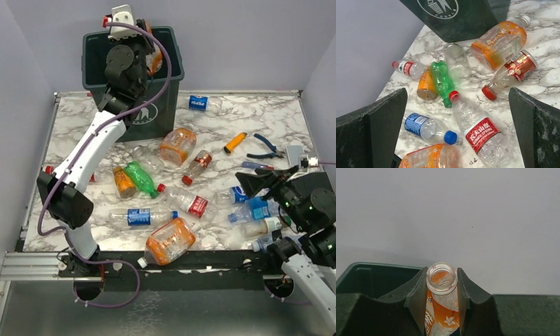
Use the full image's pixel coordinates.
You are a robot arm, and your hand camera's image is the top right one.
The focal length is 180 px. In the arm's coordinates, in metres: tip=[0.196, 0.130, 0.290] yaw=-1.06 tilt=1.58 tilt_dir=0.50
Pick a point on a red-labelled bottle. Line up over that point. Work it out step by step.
Red-labelled bottle: at (482, 132)
Going straight down, the gripper lands at: (538, 161)
Gap right in the image ≈ -0.087 m
Gap up in the image ≈ 0.057 m
Image right, in the arm's axes = (cos(yaw), sin(yaw)) = (cos(-1.06), sin(-1.06)) = (0.489, -0.872)
Image up, in the arm's axes = (-sin(yaw), cos(yaw)) = (0.872, 0.489)
Move = gap right × image right + gap up × image up = -0.087 × (0.489, -0.872) + 0.057 × (0.872, 0.489) = (0.007, 0.104) m
New position = tip + move = (0.196, 0.130) + (0.007, 0.104) = (0.203, 0.234) m
Distance to move = √(0.007² + 0.104²) = 0.104 m
Lined up before the move (within 0.02 m)? 0.104 ≥ 0.02, so no
